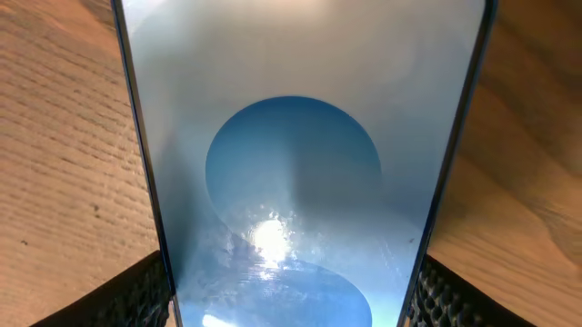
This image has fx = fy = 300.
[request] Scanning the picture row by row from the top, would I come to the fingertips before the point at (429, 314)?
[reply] yes
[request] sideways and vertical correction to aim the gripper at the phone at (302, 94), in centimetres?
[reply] right 0.3 cm; up 5.7 cm
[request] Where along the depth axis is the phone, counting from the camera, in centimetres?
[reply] 6.8 cm
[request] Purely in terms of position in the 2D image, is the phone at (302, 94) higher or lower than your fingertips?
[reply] higher
